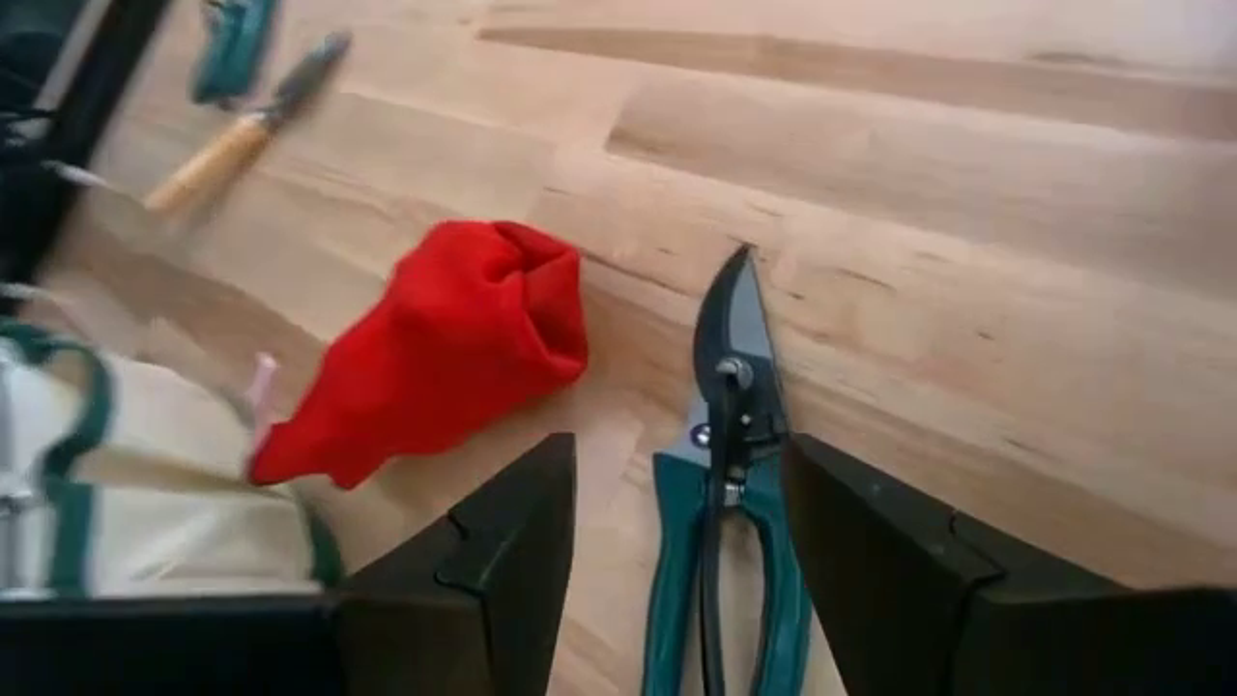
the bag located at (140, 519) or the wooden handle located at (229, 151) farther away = The wooden handle
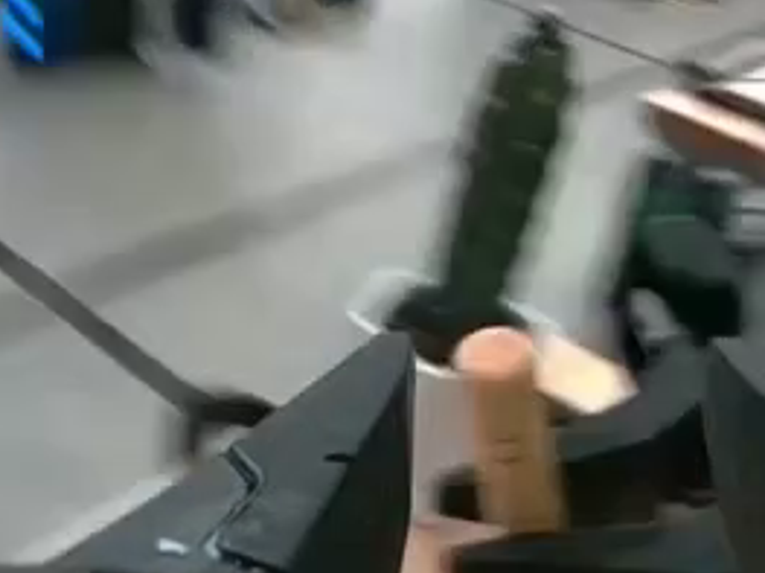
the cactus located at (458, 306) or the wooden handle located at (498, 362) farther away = The cactus
